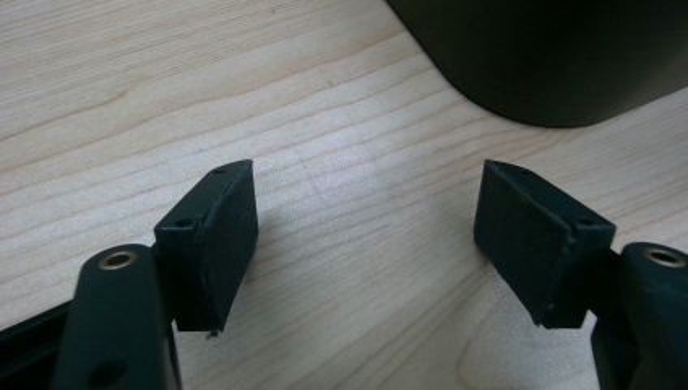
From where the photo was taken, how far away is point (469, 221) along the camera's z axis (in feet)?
0.346

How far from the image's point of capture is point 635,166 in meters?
0.115

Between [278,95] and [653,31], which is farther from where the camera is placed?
[278,95]

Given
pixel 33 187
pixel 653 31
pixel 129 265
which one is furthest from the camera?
pixel 33 187

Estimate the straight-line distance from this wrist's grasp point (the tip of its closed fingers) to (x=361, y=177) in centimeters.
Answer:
0.4

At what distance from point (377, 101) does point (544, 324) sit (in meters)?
0.085

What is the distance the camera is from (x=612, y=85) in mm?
101

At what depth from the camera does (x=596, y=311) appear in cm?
6.5

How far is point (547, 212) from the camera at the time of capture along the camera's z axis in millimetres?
68

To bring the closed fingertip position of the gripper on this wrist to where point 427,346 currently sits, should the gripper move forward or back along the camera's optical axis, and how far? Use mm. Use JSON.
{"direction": "back", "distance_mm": 17}

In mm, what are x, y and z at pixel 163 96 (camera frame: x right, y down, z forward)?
(-65, -35, 125)

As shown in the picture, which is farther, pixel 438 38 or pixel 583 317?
pixel 438 38

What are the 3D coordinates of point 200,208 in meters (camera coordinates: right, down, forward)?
(-0.028, 0.003, 0.068)

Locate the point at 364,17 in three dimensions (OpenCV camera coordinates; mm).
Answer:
(8, -73, 144)

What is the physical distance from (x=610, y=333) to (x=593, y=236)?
0.057ft

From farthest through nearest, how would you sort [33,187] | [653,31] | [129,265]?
[33,187]
[653,31]
[129,265]

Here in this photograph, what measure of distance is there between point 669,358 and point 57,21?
0.676 feet

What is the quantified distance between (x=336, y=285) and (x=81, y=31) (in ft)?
0.468

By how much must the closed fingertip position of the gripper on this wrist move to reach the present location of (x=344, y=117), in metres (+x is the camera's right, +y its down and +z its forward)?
(-0.004, -0.022, 0.014)

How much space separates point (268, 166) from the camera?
0.113 metres

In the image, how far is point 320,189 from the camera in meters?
0.110

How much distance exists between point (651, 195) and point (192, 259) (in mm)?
133

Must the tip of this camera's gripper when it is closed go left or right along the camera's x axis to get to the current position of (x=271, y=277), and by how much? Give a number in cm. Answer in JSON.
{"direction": "left", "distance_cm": 2.5}

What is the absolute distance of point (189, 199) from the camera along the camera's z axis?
71 millimetres

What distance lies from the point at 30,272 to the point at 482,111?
14.8 centimetres

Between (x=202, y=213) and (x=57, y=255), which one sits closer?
(x=202, y=213)

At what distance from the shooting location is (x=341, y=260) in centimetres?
10.0
